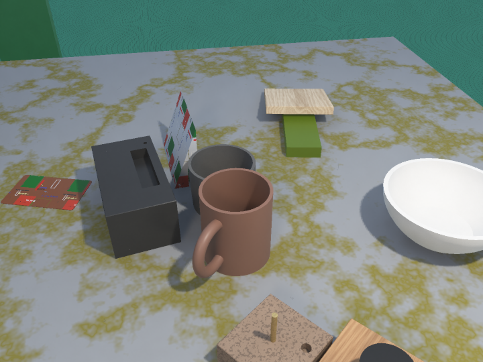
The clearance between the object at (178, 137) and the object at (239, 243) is 8.2 centimetres.
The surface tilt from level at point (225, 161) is 88°.
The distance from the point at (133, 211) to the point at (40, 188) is 17.7 centimetres.
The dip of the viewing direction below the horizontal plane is 37°.
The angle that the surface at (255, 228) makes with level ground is 90°.
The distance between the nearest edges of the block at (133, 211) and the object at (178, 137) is 1.5 centimetres.
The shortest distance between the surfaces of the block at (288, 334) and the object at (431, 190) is 13.2 centimetres.
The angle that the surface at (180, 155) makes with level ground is 69°.
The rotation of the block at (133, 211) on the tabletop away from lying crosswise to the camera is 70°.
